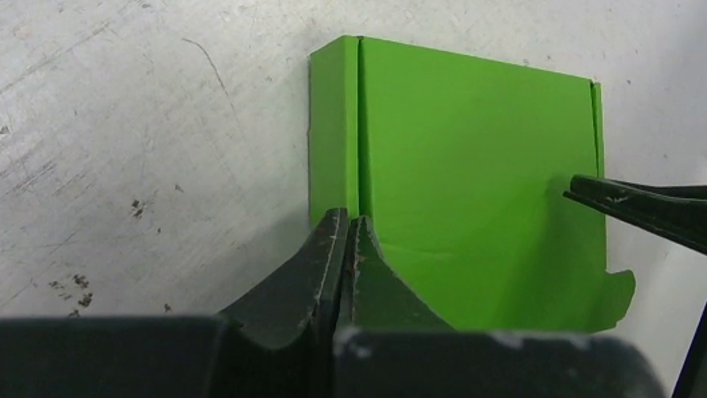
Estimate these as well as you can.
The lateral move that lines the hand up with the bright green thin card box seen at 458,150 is 3 centimetres right.
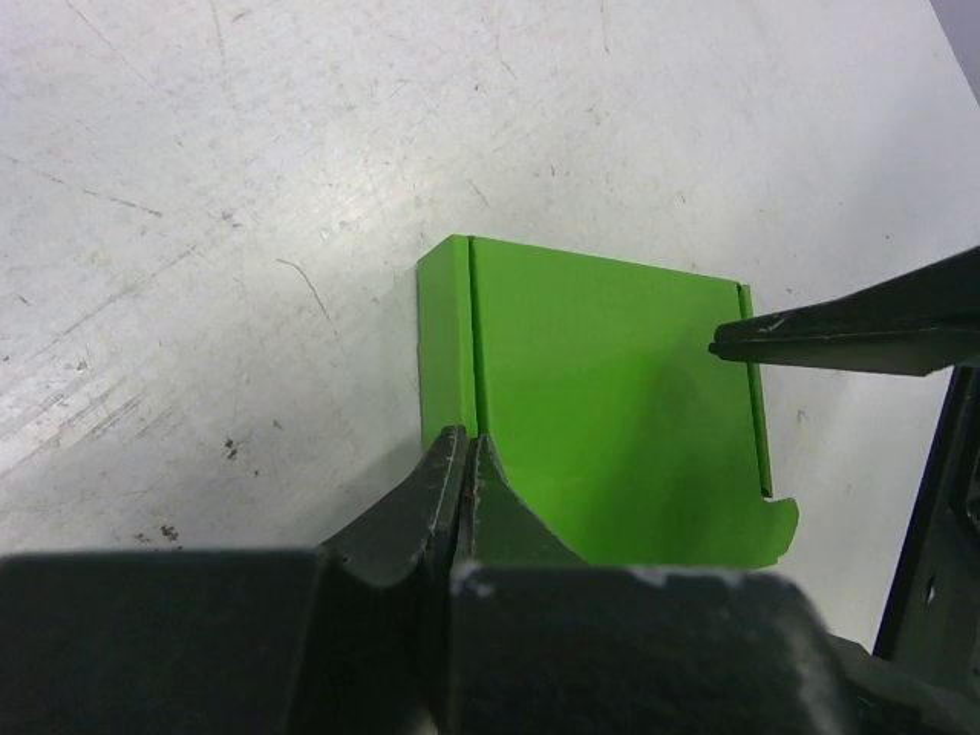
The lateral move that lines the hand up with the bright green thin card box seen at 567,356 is 3 centimetres right.
